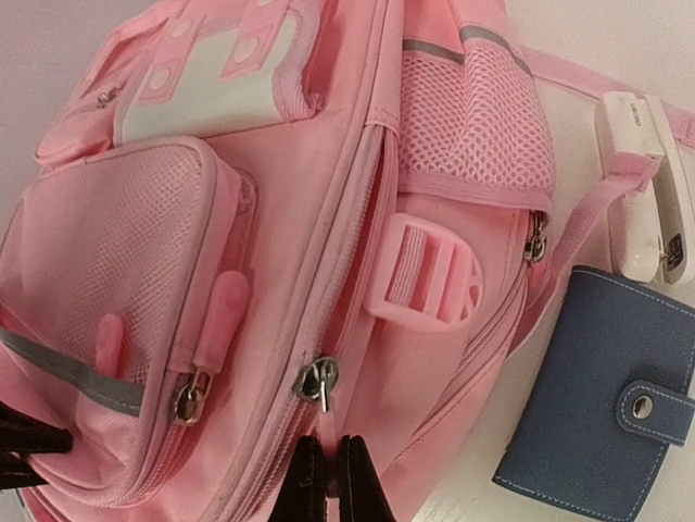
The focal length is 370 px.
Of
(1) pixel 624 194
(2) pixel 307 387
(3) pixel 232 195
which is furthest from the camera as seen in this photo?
(1) pixel 624 194

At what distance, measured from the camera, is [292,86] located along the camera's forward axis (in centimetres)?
12.2

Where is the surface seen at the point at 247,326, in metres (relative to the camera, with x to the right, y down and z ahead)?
(-0.026, 0.018, 0.103)

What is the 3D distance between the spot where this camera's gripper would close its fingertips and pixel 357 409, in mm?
12

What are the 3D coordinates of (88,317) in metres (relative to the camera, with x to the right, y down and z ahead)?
(-0.096, 0.021, 0.120)

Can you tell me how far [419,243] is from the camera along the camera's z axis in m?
0.110

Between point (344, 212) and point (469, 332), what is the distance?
5.5 cm

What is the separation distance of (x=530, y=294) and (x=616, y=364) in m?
0.053

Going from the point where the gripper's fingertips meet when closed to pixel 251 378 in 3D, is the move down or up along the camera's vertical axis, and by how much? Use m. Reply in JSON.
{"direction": "up", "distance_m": 0.020}

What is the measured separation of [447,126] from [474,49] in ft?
0.162

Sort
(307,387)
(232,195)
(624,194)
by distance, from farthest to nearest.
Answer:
(624,194) → (232,195) → (307,387)

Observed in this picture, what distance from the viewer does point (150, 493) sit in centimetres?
9.2

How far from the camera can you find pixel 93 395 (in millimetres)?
101

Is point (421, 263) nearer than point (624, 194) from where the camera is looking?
Yes

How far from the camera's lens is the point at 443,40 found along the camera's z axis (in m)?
0.142

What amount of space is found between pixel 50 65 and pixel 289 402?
1.950 feet

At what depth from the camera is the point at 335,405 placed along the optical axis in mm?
90

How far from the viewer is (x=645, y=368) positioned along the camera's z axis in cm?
12.2

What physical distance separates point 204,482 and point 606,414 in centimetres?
15.8

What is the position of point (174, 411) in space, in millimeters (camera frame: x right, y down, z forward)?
(-46, 42, 92)

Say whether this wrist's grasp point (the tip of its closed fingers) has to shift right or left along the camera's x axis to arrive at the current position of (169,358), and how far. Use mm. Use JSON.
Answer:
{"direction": "left", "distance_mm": 50}

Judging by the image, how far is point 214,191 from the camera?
0.359 feet

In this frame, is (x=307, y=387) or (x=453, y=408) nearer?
(x=307, y=387)

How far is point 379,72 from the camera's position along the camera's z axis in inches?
4.80

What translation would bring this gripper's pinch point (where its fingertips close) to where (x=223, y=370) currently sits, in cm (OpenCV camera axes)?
(-3.6, -2.0, 0.8)
